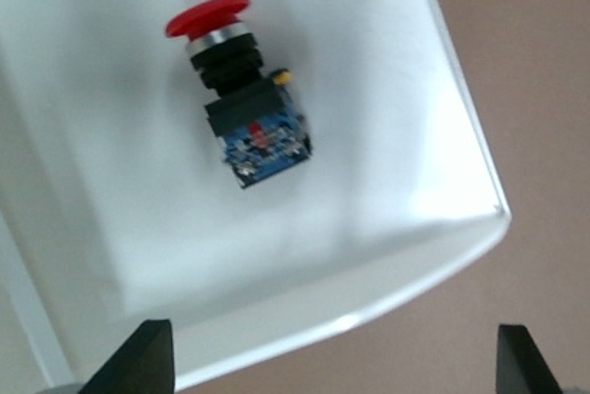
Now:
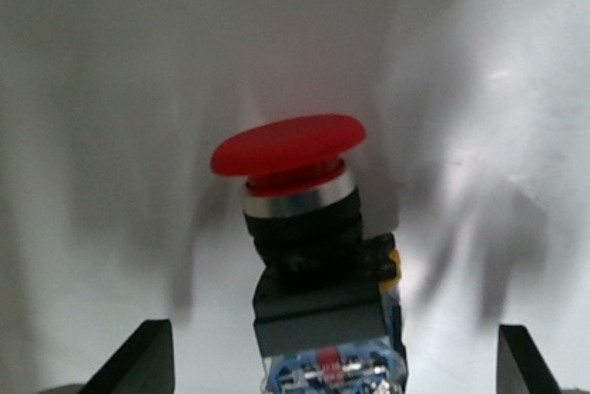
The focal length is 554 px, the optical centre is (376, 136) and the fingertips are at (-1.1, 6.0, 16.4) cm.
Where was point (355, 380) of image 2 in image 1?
[274, 139]
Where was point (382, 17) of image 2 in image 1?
out of view
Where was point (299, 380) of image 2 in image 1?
[241, 147]
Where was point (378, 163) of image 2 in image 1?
[271, 31]
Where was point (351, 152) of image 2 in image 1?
[245, 14]
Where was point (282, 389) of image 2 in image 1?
[232, 155]
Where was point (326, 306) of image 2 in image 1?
[245, 97]
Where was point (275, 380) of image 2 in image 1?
[227, 151]
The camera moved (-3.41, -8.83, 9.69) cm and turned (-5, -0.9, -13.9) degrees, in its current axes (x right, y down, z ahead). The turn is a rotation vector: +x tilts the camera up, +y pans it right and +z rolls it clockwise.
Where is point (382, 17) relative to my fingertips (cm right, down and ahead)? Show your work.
Match in image 1: out of view, so can't triangulate
Depth by eye ≈ 16.0 cm
Right of the camera = (x - centre x) · depth / focal length = (382 - 376) · 16.0 / 554 = 0.2 cm
Down from the camera = (y - centre y) · depth / focal length = (17 - 136) · 16.0 / 554 = -3.4 cm
From the fingertips = (right, down, depth) - fingertips = (0.2, -3.4, 16.0) - (-1.1, 6.0, 16.4) = (1.3, -9.4, -0.4) cm
If I closed now, would that point be between the fingertips? no
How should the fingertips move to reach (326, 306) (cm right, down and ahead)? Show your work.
Match in image 1: (245, 97)
Lens distortion: small
Corrected for the turn = (245, 97) rotated by (5, 0.9, 13.9) degrees = (272, 19)
Shift in y = 19 - 306 = -287 px
Pixels from centre = 19 - 136 = -117 px
Depth = (focal length · move down - pixels from centre · move ahead) / shift = (554 · (-8.83) - (-117) · 9.69) / (-287) = (-4891.82 - (-1133.73)) / (-287) = -3758.09 / (-287) = 13.1 cm
Right of the camera = (x - centre x) · depth / focal length = (326 - 376) · 13.1 / 554 = -1.2 cm
Down from the camera = (y - centre y) · depth / focal length = (306 - 136) · 13.1 / 554 = 4.0 cm
From the fingertips = (right, down, depth) - fingertips = (-1.2, 4.0, 13.1) - (-1.1, 6.0, 16.4) = (-0.1, -2.0, -3.3) cm
If I closed now, would that point be between the fingertips? no
